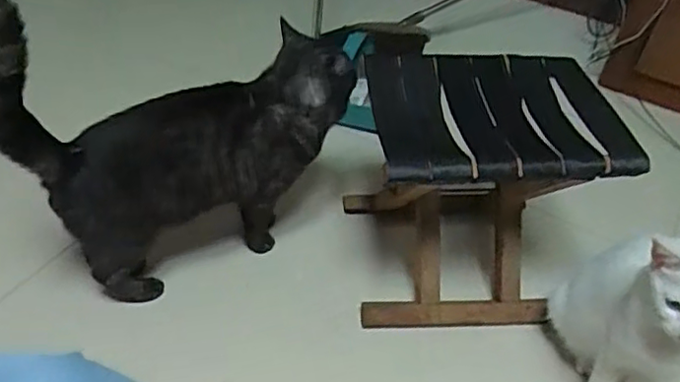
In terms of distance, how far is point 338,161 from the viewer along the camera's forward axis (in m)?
1.10

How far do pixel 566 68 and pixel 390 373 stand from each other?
484mm

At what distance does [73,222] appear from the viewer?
72.4cm

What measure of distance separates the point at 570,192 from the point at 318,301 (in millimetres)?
539

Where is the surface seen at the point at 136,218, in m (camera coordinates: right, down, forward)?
(-0.247, 0.033, 0.766)

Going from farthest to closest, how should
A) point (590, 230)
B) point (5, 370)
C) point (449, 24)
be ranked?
point (449, 24) → point (590, 230) → point (5, 370)

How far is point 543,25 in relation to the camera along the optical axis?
1.46m

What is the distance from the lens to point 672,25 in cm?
124.8

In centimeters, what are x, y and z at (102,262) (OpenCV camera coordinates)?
(-29.7, 8.9, 78.4)

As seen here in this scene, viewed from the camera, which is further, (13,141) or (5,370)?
(13,141)

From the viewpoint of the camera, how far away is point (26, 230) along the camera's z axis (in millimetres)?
1552

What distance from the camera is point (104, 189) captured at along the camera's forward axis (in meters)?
0.73

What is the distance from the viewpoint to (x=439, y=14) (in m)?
1.37

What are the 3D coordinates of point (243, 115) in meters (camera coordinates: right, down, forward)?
(-0.116, -0.091, 0.769)

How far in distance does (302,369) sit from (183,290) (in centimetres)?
19.9

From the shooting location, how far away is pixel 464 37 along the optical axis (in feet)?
4.68

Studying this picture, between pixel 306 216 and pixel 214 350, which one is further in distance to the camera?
pixel 306 216

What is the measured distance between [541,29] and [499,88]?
0.67m

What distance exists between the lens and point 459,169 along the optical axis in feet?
2.32

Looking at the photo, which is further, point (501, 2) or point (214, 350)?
point (501, 2)

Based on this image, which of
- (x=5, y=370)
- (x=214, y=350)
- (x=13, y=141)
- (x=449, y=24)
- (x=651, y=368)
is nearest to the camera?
(x=5, y=370)

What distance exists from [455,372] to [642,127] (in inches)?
26.37

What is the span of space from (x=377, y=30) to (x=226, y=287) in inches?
26.50
